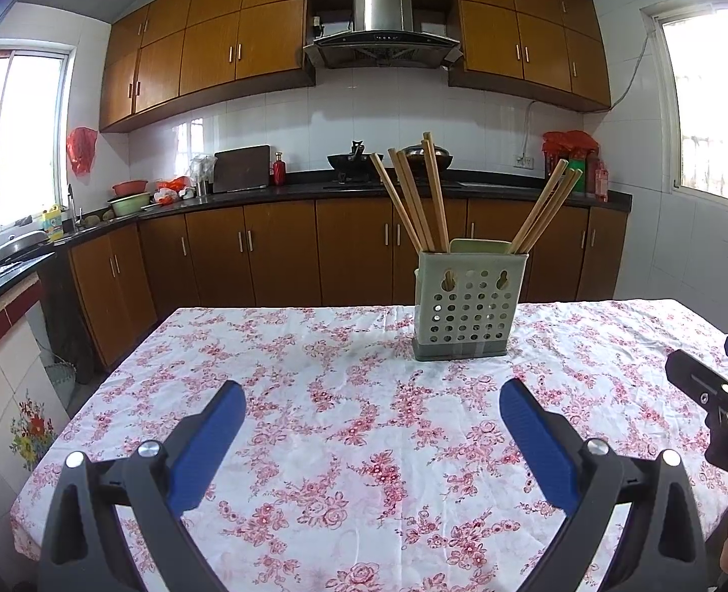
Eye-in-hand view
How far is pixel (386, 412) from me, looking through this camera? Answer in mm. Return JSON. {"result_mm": 301}
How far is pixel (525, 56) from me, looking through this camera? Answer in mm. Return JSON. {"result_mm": 1236}
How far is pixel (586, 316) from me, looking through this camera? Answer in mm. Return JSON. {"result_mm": 474}
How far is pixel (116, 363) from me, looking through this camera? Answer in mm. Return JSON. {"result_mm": 1275}
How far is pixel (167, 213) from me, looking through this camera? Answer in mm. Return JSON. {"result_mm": 1455}
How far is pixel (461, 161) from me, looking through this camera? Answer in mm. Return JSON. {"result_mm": 1859}
